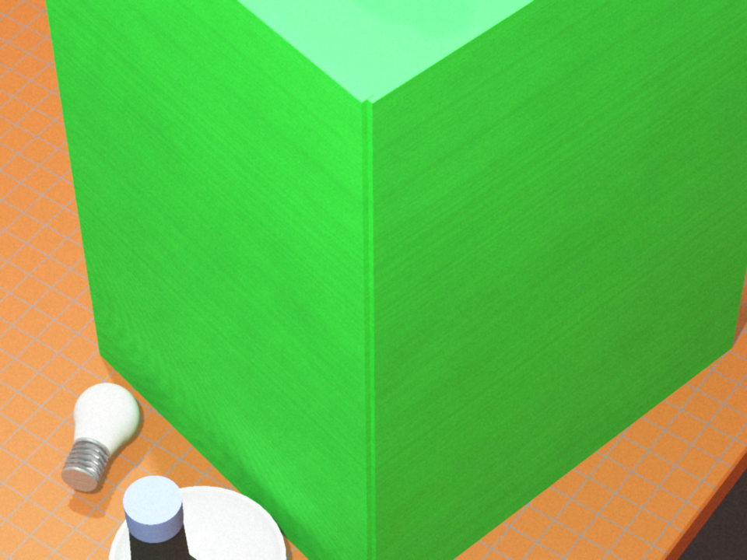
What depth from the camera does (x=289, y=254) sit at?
1319 millimetres

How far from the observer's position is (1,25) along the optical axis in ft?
6.126

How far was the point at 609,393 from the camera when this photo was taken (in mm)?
1563

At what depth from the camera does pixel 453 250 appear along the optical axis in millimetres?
1301

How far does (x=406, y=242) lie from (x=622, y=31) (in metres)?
0.164

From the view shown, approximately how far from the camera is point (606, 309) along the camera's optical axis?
148.1 centimetres

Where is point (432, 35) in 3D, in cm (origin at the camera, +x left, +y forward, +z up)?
(-2.9, 118.6, 12.2)

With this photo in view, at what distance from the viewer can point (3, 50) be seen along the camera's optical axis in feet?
6.067

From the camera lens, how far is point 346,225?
1243 mm

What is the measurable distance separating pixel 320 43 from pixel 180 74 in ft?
0.473

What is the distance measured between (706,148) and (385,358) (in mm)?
259

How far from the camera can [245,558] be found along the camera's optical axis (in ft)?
5.071

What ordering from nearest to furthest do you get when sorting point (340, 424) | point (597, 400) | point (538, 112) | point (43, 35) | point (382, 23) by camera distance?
point (382, 23)
point (538, 112)
point (340, 424)
point (597, 400)
point (43, 35)

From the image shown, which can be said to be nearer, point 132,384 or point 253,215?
point 253,215

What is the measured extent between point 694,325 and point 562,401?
0.127m

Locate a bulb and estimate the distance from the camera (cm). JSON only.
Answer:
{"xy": [99, 432], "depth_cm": 157.3}

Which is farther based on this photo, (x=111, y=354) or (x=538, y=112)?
(x=111, y=354)

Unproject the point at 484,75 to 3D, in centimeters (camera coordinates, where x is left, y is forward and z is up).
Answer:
(-5.6, 121.3, 10.4)
